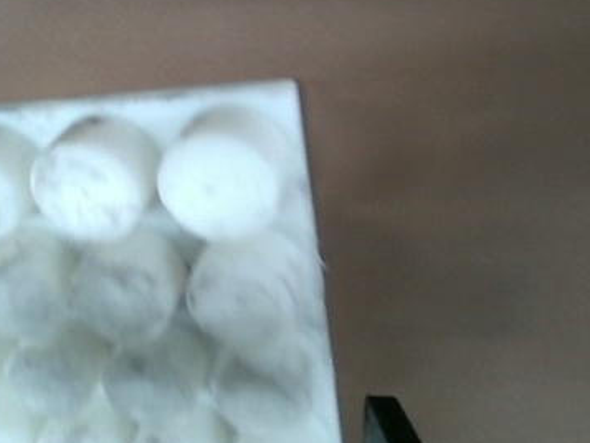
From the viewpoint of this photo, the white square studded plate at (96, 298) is 15.8 cm away.
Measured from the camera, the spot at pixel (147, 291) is 15.8 cm away.
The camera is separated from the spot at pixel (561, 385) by 18.8 cm.
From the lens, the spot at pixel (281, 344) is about 16.1 cm away.
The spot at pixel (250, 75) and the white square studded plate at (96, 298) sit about 6.7 cm from each other.
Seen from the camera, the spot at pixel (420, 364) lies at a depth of 19.1 cm.
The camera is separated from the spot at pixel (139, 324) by 16.1 cm.
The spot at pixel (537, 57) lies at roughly 13.9 cm from the camera.
